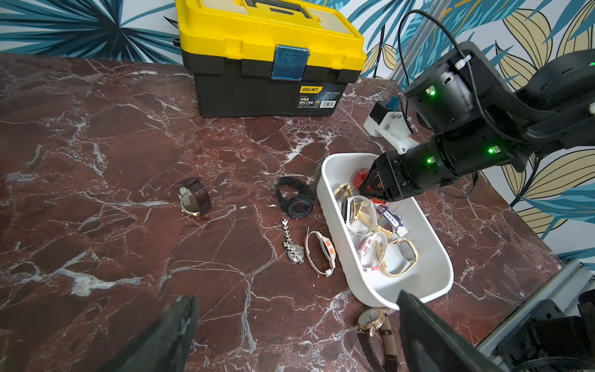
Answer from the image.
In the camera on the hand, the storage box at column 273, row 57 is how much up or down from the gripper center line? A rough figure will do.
0.11 metres up

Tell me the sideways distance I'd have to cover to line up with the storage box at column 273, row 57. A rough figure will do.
0.04 metres to the left

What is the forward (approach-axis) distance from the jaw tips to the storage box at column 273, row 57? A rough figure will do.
0.36 metres

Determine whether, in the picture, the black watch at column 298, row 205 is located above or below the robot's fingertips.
Above

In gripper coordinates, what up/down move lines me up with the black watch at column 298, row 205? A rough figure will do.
0.09 metres down

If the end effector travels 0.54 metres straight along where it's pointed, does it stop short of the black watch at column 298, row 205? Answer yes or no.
No

